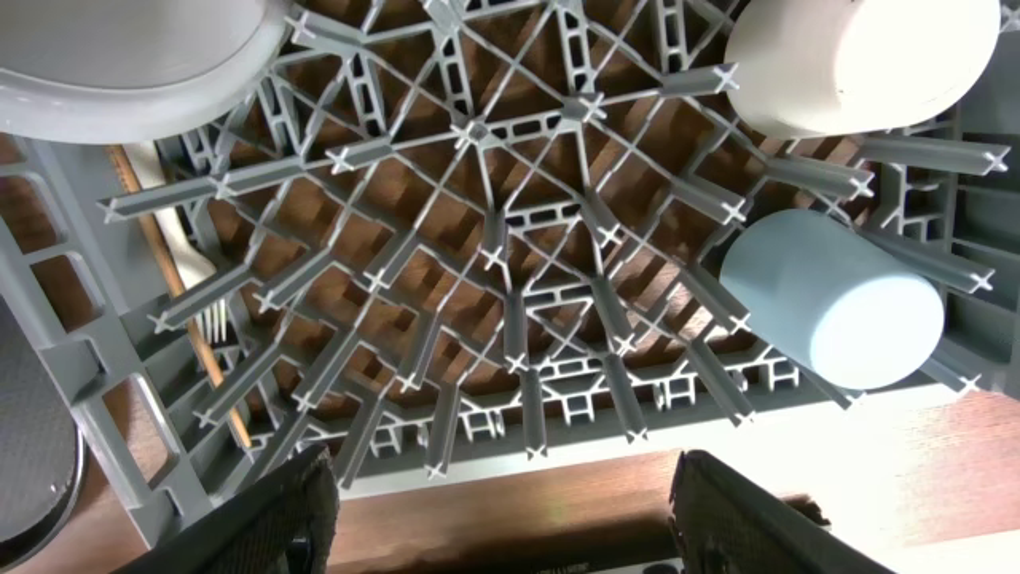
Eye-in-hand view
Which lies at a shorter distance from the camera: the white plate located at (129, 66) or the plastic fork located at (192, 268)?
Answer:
The white plate
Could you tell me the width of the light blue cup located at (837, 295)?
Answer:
67 millimetres
